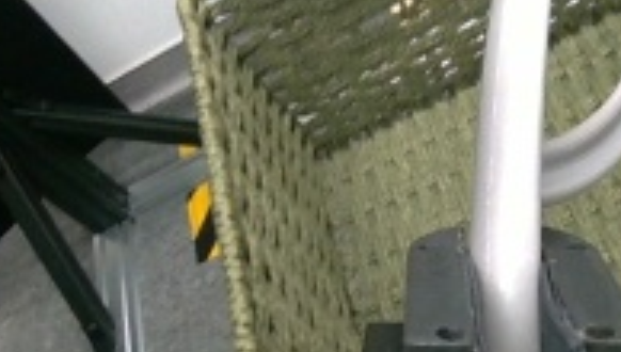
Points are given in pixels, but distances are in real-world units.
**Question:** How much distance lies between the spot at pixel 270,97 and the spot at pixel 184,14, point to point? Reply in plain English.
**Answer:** Straight-line distance, the spot at pixel 270,97 to the spot at pixel 184,14: 2.6 inches.

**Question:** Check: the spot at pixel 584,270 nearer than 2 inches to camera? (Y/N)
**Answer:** N

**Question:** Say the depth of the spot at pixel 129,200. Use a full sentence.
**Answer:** Seen from the camera, the spot at pixel 129,200 lies at a depth of 54.4 inches.

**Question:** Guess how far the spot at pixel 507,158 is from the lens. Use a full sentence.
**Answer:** The spot at pixel 507,158 sits 3.8 inches from the camera.

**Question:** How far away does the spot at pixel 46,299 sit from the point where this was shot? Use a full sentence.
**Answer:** The distance between the lens and the spot at pixel 46,299 is 52.1 inches.

